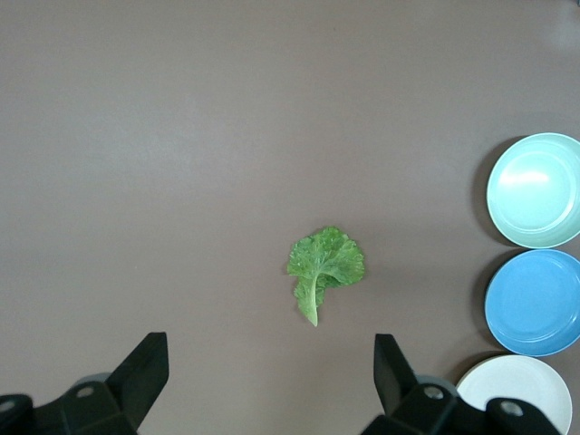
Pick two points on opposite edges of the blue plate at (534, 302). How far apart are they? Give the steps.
Actual span ≈ 19.5 cm
Edge pixels: (531, 250), (531, 356)
Span in the image = 356 - 250 = 106 px
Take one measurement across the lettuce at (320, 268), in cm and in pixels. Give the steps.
Actual span ≈ 14.1 cm
Edge pixels: (294, 296), (350, 238)
Span in the image = √((350 - 294)² + (296 - 238)²) = 81 px
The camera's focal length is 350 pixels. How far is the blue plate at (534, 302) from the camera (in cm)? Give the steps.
Depth = focal length · actual span / span in the image = 350 · 19.5 / 106 = 64.4 cm
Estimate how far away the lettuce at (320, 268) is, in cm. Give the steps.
Depth = focal length · actual span / span in the image = 350 · 14.1 / 81 = 60.9 cm
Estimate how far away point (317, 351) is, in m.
0.644
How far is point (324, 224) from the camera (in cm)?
62.0
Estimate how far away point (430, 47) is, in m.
0.592
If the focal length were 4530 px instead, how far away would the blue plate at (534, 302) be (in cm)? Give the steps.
Depth = focal length · actual span / span in the image = 4530 · 19.5 / 106 = 833.3 cm
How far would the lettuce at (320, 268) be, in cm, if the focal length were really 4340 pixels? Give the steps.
Depth = focal length · actual span / span in the image = 4340 · 14.1 / 81 = 755.5 cm
